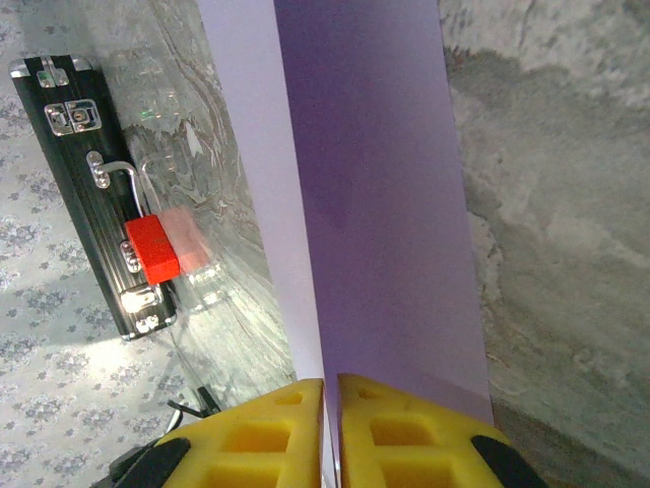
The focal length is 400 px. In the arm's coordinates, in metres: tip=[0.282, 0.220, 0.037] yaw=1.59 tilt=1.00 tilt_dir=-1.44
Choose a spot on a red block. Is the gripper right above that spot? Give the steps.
Red block: at (152, 246)
Spot straight below the gripper: (374, 370)
Error right in the picture ~ -0.304 m
Error up in the picture ~ -0.108 m (measured parallel to the ground, though from here the point appears above the landing spot)
Picture right, in the arm's axes = (cos(yaw), sin(yaw)) = (cos(1.59), sin(1.59)) = (-0.019, 1.000)
Picture up, in the arm's axes = (-sin(yaw), cos(yaw)) = (-1.000, -0.019)
Move = error right * picture right + error up * picture up = -0.304 * (-0.019, 1.000) + (-0.108) * (-1.000, -0.019) = (0.114, -0.302) m
Target = tip + move = (0.282, 0.220) + (0.114, -0.302) = (0.396, -0.082) m
Length of the move = sqrt(0.114**2 + (-0.302)**2) = 0.323 m
Lined up (within 0.02 m)? 0.323 >= 0.02, so no
